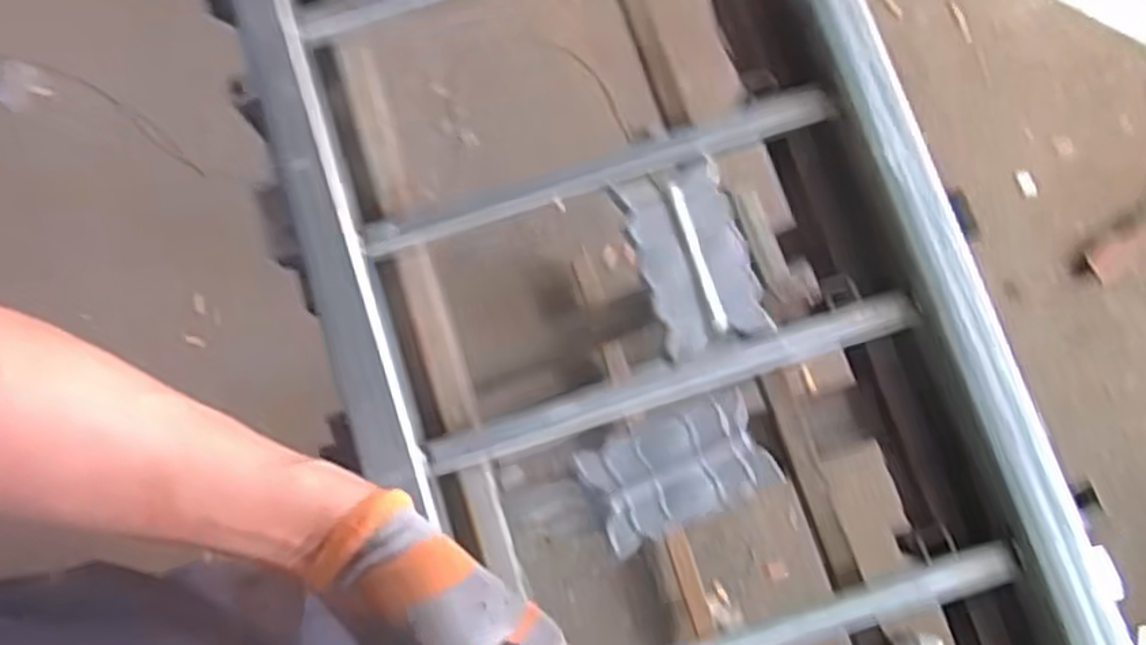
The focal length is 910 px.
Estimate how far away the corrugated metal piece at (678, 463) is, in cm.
65.3
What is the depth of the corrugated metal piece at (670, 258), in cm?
66.0
